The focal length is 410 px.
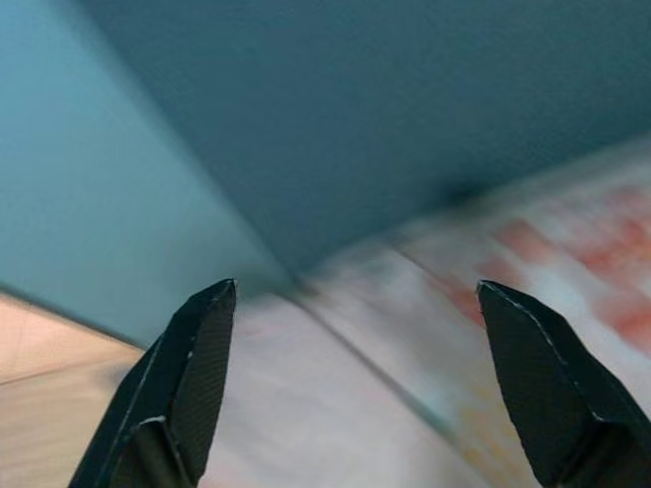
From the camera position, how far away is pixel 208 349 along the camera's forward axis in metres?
0.085

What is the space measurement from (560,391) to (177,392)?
0.068 metres

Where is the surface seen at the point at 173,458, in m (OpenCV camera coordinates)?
(-0.027, 0.039, 0.072)

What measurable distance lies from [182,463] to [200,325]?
0.081ft

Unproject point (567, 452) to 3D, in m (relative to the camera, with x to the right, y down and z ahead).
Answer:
(0.043, 0.038, 0.073)

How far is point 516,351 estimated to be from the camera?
0.303 ft

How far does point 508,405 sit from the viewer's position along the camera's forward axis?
96 mm

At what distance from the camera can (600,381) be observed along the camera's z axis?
72mm

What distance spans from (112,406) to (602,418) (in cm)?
7.9

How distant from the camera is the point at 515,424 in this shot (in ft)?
0.301

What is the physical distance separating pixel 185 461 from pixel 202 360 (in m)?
0.018

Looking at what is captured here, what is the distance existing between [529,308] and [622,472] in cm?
3.2

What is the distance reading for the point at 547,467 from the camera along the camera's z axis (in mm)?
79

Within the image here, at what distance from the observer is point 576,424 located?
0.232 feet

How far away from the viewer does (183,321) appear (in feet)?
0.275

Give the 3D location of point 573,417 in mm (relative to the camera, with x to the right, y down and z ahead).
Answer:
(43, 31, 72)

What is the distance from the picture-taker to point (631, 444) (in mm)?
65
